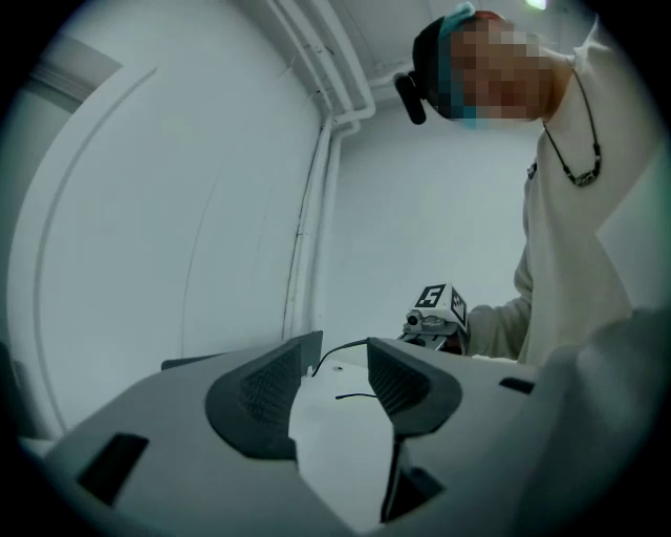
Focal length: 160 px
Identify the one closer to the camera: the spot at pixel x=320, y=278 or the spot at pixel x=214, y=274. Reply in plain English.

Of the spot at pixel x=320, y=278 and the spot at pixel x=214, y=274, nearest the camera position is the spot at pixel x=214, y=274.

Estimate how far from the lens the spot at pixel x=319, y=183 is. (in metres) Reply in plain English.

The spot at pixel x=319, y=183 appears at a camera distance of 1.054 m.

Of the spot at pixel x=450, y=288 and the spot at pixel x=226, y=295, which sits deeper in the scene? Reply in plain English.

Between the spot at pixel x=226, y=295 and the spot at pixel x=450, y=288, the one that lies farther from the camera is the spot at pixel x=226, y=295.

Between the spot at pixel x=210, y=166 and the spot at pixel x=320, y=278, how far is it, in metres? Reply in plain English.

The distance separating the spot at pixel x=320, y=278 and the spot at pixel x=210, y=166 is roughly 0.840 m.

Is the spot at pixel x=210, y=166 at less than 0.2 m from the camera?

No

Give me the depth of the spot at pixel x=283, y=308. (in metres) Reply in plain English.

The distance between the lens and the spot at pixel x=283, y=308 is 0.830 m.

